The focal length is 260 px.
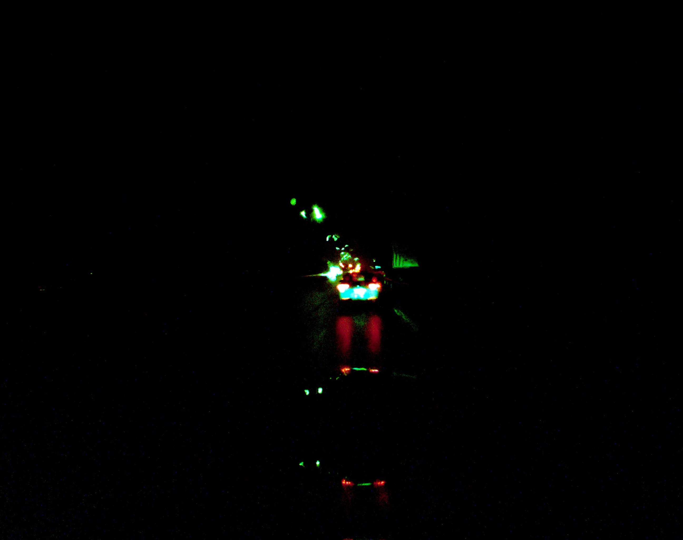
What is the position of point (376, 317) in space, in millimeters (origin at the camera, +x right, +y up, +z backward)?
(980, -1551, -8254)

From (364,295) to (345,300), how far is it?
73cm

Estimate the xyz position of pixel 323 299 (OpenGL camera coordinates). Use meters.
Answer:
(-1.24, -1.63, -13.64)

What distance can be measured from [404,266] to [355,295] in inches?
486

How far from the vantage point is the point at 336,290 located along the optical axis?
9990 millimetres

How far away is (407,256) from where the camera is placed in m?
21.3

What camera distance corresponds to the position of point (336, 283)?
1008cm

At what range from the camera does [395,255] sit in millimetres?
21341

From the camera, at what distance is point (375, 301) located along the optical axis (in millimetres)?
9872

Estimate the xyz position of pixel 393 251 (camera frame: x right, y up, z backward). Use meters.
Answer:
(3.96, 1.41, -21.36)

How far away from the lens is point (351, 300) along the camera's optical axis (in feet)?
32.2

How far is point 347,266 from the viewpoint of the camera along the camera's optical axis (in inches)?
2438

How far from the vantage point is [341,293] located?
9956mm

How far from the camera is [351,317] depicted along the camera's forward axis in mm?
9803
